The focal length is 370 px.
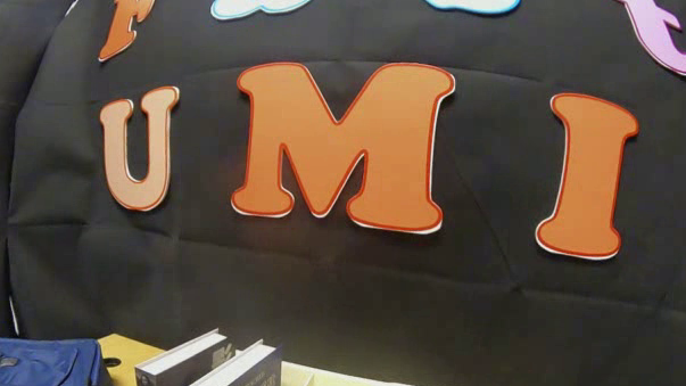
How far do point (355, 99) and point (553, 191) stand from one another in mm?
347

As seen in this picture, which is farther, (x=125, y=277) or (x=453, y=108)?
(x=125, y=277)

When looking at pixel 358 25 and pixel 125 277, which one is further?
pixel 125 277

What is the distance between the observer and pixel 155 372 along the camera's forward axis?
277 mm

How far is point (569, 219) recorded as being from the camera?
504 mm

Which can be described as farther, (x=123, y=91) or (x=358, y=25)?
(x=123, y=91)

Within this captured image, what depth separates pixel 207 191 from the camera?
26.13 inches

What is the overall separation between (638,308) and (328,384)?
564 mm

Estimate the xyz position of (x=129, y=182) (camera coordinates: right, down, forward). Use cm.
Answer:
(-47.4, -5.4, 72.9)

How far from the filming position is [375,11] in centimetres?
57.4

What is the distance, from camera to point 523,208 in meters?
0.52

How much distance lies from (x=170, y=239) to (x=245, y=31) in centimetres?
50.5

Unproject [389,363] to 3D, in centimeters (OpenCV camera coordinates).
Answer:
(9.0, 34.9, 59.9)

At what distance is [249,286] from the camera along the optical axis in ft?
2.16

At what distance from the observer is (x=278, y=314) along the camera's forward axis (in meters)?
0.65

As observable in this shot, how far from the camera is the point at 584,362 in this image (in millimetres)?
496

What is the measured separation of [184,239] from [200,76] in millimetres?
376

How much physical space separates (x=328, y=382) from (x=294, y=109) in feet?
1.56

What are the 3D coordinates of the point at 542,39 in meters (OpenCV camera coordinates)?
(0.331, -0.327, 0.510)

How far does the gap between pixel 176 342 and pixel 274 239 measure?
0.41 m

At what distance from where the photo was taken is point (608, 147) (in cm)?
48.5
